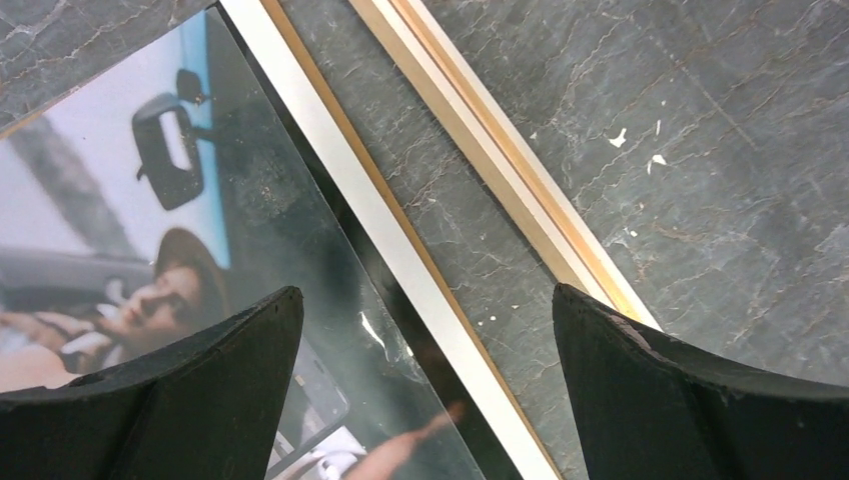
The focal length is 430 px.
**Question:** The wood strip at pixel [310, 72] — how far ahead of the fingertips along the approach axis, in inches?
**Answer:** The wood strip at pixel [310, 72] is 5.0 in ahead.

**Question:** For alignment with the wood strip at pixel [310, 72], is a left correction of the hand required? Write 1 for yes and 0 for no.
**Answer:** 1

